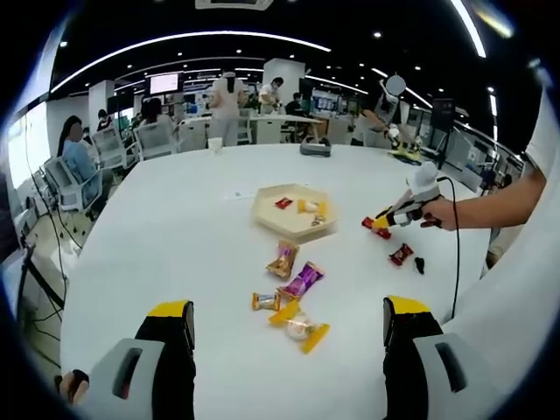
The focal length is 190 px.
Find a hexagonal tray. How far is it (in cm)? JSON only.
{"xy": [294, 225], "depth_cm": 43.2}
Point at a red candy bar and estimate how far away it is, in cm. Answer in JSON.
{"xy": [405, 251], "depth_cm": 37.2}
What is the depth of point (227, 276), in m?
0.301
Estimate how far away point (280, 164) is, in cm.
86.6
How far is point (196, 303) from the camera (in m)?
0.244
